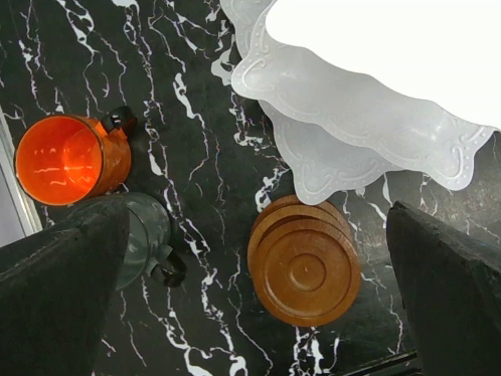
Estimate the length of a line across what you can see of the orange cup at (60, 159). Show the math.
Real size ≈ 10.9 cm
Edges: (15, 165), (130, 151)
Apparent size = √((130 - 15)² + (165 - 151)²) = 116 px
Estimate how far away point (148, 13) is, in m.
0.48
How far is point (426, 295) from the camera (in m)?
0.11
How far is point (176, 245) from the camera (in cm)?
48.3
